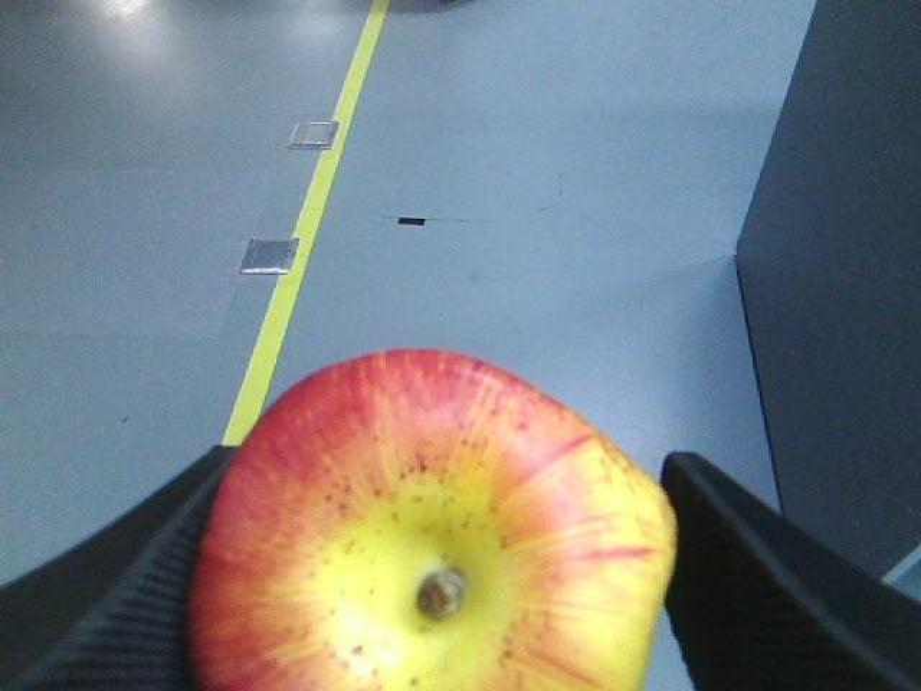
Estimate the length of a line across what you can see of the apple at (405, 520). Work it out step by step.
Actual size ≈ 7.1 cm
Opposite edges: (209, 520), (674, 520)
Size in pixels = 674 - 209 = 465 px
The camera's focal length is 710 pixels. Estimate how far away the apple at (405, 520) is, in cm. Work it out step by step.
Depth = focal length × actual size / size in pixels = 710 × 7.1 / 465 = 10.8 cm
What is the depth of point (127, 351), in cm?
152.3
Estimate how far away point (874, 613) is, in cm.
8.4
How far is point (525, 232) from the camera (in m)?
1.638
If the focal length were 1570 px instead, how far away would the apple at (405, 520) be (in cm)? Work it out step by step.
Depth = focal length × actual size / size in pixels = 1570 × 7.1 / 465 = 24.0 cm
